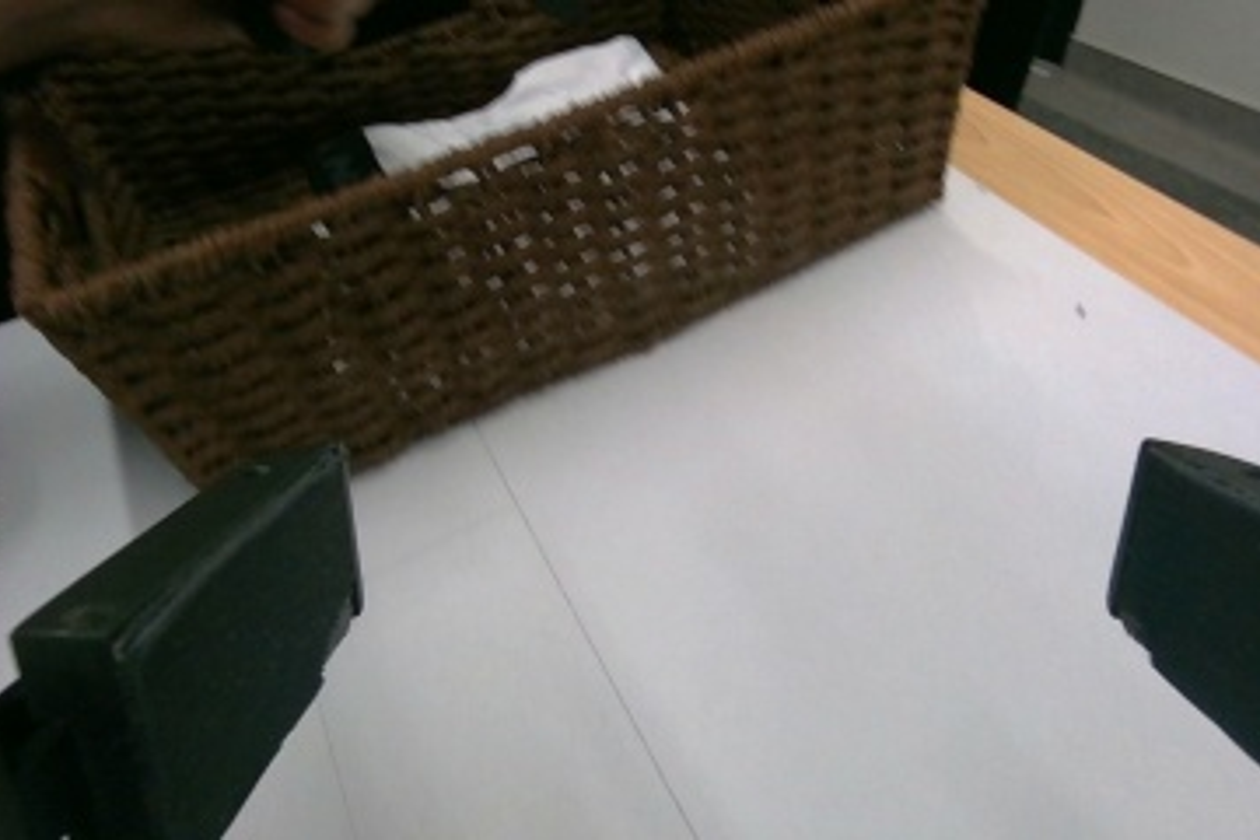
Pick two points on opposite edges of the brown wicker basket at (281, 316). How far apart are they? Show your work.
Actual size: about 37.9 cm
Opposite edges: (15, 295), (945, 152)
Apparent size = sqrt((945 - 15)^2 + (295 - 152)^2) = 941 px
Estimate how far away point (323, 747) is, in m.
0.25
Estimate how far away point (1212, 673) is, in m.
0.08
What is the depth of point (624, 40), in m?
0.48
